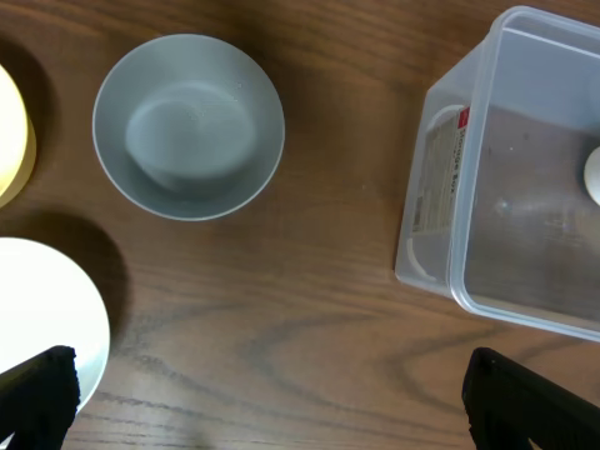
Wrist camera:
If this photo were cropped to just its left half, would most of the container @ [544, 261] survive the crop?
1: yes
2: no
2
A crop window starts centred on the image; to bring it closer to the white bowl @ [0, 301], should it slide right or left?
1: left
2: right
1
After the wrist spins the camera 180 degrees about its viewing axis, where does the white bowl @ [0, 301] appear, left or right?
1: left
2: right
2
